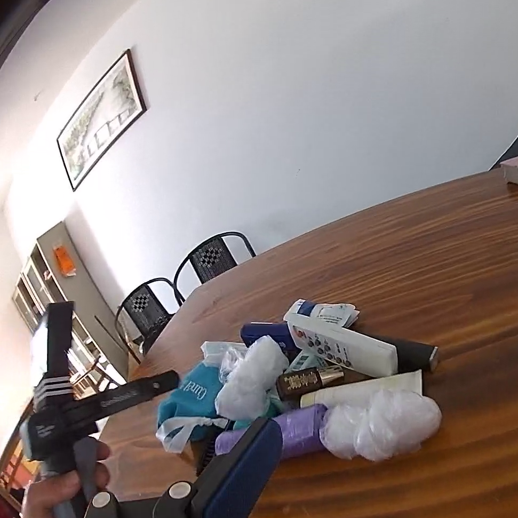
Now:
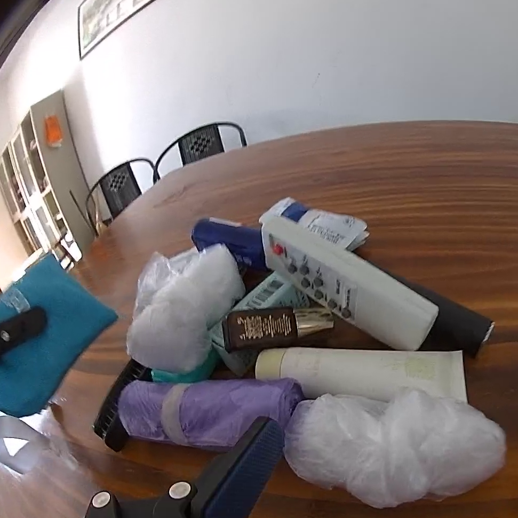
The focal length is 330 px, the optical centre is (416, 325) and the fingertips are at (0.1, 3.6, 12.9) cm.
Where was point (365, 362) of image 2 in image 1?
[360, 387]
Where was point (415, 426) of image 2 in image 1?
[382, 406]
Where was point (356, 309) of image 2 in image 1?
[351, 359]
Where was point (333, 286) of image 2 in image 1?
[335, 349]
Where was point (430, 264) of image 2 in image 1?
[402, 321]
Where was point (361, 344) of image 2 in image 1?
[359, 380]
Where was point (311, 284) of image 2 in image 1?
[323, 351]
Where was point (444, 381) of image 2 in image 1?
[408, 387]
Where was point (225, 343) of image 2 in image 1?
[279, 396]
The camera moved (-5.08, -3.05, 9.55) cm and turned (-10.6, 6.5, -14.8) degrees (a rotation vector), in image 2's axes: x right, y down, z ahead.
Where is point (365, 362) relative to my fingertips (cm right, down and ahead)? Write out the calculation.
In image 1: (360, 387)
Lens distortion: small
Without the rotation = (360, 387) rotated by (10.6, -6.5, 14.8) degrees = (315, 305)
Shift in y = 305 - 362 = -57 px
Pixels from centre = 305 - 325 = -20 px
Depth = (focal length × move down - pixels from centre × move ahead) / shift = (330 × (-3.05) - (-20) × 9.55) / (-57) = (-1006.5 - (-191)) / (-57) = -815.5 / (-57) = 14.3 cm
Right of the camera = (x - centre x) × depth / focal length = (365 - 416) × 14.3 / 330 = -2.2 cm
Down from the camera = (y - centre y) × depth / focal length = (362 - 325) × 14.3 / 330 = 1.6 cm
Offset = (right, down, depth) - fingertips = (-2.2, 1.6, 14.3) - (0.1, 3.6, 12.9) = (-2.3, -2.0, 1.4) cm
Would the fingertips close on that exact spot? no
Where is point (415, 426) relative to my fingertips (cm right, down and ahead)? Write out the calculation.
In image 1: (382, 406)
Lens distortion: small
Without the rotation = (382, 406) rotated by (10.6, -6.5, 14.8) degrees = (333, 329)
Shift in y = 329 - 426 = -97 px
Pixels from centre = 329 - 325 = 4 px
Depth = (focal length × move down - pixels from centre × move ahead) / shift = (330 × (-3.05) - 4 × 9.55) / (-97) = (-1006.5 - 38.2) / (-97) = -1044.7 / (-97) = 10.8 cm
Right of the camera = (x - centre x) × depth / focal length = (415 - 416) × 10.8 / 330 = 0.0 cm
Down from the camera = (y - centre y) × depth / focal length = (426 - 325) × 10.8 / 330 = 3.3 cm
Offset = (right, down, depth) - fingertips = (0.0, 3.3, 10.8) - (0.1, 3.6, 12.9) = (-0.1, -0.3, -2.1) cm
Would the fingertips close on that exact spot? yes
